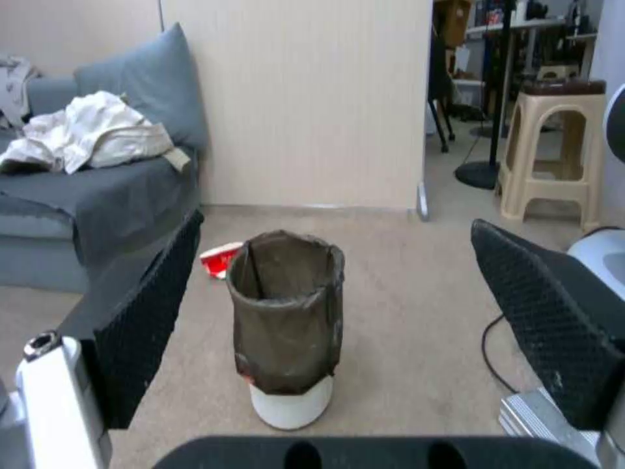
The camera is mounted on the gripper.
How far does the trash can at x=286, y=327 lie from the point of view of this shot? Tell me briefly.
In camera coordinates, the trash can at x=286, y=327 has a depth of 0.583 metres.

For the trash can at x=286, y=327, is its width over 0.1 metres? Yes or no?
yes

